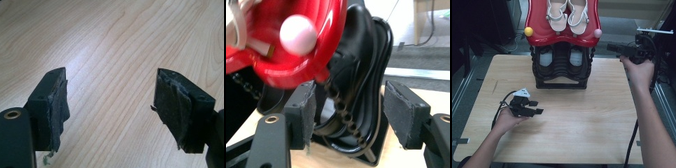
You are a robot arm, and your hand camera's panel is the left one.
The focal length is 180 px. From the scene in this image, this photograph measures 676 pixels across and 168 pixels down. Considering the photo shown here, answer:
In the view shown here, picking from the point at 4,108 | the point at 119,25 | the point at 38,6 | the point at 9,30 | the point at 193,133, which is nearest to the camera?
the point at 193,133

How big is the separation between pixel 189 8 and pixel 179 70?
0.122 m

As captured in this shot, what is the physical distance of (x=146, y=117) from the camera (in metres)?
0.173

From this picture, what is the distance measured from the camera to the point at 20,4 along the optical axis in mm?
180

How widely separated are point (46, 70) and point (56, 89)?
0.085m

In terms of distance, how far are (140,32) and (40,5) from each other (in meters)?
0.118

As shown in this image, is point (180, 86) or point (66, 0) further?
point (66, 0)

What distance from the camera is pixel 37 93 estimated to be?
0.075 metres

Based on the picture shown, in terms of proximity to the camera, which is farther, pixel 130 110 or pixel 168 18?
pixel 168 18

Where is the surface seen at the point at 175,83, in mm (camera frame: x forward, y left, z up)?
(83, -27, 0)

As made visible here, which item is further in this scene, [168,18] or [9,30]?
[168,18]

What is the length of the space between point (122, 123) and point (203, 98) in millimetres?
99

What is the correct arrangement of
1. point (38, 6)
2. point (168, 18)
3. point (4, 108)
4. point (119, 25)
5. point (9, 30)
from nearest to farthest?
1. point (4, 108)
2. point (9, 30)
3. point (38, 6)
4. point (119, 25)
5. point (168, 18)

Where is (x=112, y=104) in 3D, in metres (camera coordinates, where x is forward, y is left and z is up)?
(0.166, 0.000, -0.018)

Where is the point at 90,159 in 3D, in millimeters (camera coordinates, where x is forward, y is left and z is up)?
(139, 16, -58)

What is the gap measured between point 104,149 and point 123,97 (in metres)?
0.050

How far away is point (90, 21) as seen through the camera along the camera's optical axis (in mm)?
203

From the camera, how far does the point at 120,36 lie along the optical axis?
0.681 feet

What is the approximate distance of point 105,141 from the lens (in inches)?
5.88

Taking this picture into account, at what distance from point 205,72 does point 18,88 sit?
0.668ft

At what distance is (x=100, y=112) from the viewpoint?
0.522 feet

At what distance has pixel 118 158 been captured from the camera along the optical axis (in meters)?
0.147

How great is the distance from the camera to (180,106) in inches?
3.09
